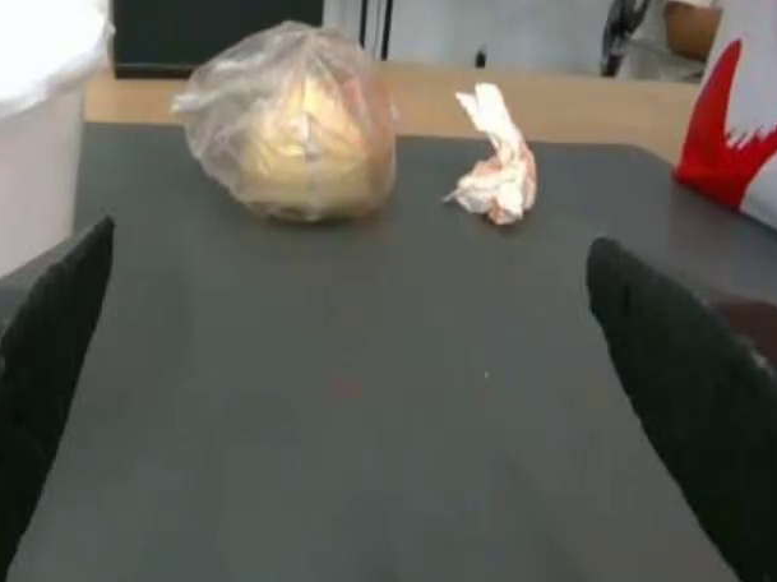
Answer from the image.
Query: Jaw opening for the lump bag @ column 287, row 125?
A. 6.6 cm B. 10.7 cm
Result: B. 10.7 cm
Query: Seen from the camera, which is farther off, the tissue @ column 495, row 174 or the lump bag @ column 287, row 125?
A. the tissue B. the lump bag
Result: A. the tissue
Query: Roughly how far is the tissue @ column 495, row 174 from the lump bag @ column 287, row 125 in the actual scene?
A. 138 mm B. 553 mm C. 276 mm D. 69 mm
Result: A. 138 mm
